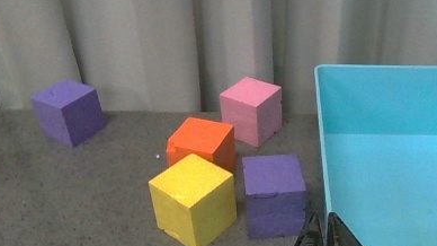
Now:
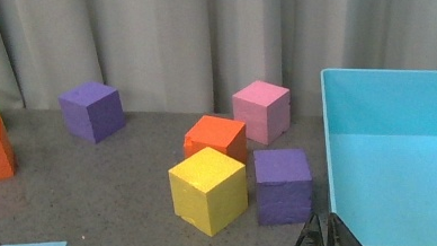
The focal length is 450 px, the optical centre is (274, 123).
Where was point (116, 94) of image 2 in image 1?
[94, 93]
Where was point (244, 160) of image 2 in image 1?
[233, 168]
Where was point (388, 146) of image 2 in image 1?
[386, 146]
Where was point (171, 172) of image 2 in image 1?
[152, 183]
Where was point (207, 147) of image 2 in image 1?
[192, 153]
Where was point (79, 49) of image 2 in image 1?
[53, 45]
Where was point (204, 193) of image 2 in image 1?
[188, 208]
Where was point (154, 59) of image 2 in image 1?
[135, 55]
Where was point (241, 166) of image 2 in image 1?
[229, 175]
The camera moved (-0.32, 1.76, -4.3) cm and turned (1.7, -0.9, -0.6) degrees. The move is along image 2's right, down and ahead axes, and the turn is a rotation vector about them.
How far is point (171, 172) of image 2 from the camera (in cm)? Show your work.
Same point in image 1: (152, 183)
Lens distortion: small
Corrected for the turn = (152, 183) rotated by (-1.7, 0.9, 0.6) degrees = (158, 195)
Disparity in y = 195 - 172 = 23 px
Pixels from centre = 195 - 123 = 72 px
Depth = (focal length * move down - pixels from centre * move ahead) / disparity = (450 * 1.76 - 72 * (-4.3)) / 23 = (792 - (-309.6)) / 23 = 1101.6 / 23 = 47.9 cm
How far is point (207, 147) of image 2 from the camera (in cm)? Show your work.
Same point in image 1: (192, 153)
Lens distortion: small
Corrected for the turn = (192, 153) rotated by (-1.7, 0.9, 0.6) degrees = (199, 166)
Disparity in y = 166 - 147 = 19 px
Pixels from centre = 166 - 123 = 43 px
Depth = (focal length * move down - pixels from centre * move ahead) / disparity = (450 * 1.76 - 43 * (-4.3)) / 19 = (792 - (-184.9)) / 19 = 976.9 / 19 = 51.4 cm
